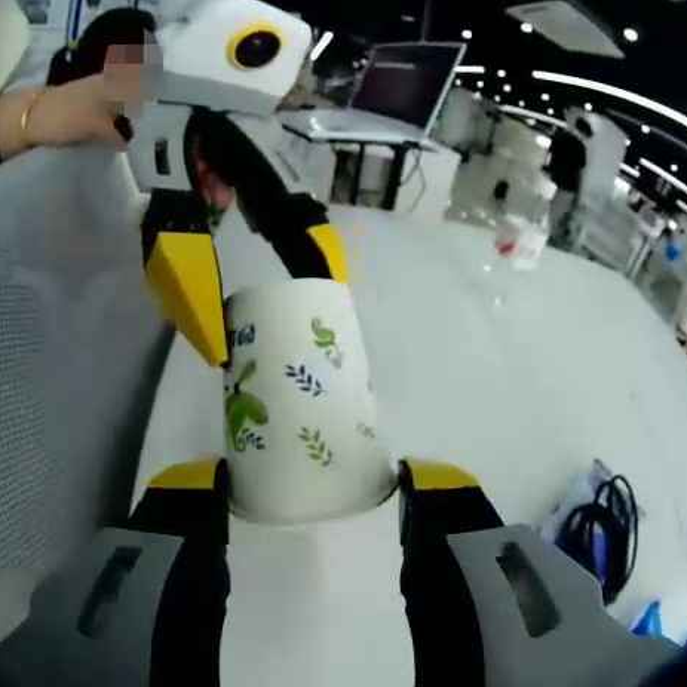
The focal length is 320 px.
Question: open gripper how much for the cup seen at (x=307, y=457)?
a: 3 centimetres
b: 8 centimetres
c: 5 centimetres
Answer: c

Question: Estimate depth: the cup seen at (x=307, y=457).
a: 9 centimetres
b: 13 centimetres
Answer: a

